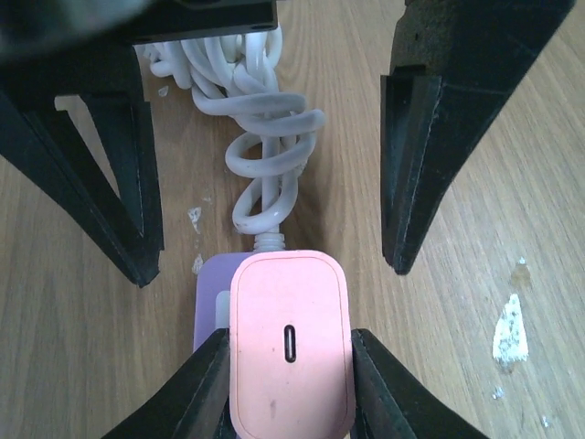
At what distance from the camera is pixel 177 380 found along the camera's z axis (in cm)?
6.6

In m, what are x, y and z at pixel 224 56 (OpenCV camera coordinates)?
(-0.031, -0.078, 0.167)

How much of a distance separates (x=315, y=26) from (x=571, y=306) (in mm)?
191

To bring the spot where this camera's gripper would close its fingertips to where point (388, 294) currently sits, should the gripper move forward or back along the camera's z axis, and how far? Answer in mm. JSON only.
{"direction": "forward", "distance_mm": 58}

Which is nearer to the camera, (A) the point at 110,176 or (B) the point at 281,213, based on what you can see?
(B) the point at 281,213

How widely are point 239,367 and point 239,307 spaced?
0.50 inches

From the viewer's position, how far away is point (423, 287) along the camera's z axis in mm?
153

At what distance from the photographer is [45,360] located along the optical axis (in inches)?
6.12

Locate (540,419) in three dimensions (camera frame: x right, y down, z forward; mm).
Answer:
(93, 73, 133)

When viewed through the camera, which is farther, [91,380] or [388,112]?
[91,380]

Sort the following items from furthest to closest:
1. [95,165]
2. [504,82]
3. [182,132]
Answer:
[182,132] → [95,165] → [504,82]

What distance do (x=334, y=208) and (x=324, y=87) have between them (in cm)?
7.1

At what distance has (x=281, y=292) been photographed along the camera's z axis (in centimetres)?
8.2

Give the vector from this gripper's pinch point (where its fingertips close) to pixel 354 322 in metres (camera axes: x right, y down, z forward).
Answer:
(0.026, 0.007, 0.055)

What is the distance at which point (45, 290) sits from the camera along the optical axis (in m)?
0.167

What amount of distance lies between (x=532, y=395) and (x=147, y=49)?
252 millimetres

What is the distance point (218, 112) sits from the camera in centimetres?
16.1

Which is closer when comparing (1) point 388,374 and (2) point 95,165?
(1) point 388,374

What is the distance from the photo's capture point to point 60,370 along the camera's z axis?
0.504ft

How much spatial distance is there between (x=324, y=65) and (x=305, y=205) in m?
0.085

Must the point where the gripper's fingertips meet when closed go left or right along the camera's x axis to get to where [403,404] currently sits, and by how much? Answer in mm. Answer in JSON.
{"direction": "right", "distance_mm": 18}

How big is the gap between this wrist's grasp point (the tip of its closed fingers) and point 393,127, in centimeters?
7.3

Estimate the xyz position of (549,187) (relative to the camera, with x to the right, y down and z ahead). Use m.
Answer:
(0.119, -0.016, 0.164)

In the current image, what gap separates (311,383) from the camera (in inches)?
3.01

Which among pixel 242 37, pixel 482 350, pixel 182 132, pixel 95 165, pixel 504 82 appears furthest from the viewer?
pixel 182 132

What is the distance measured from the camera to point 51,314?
16.2 centimetres

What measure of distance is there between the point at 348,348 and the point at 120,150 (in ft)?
0.309
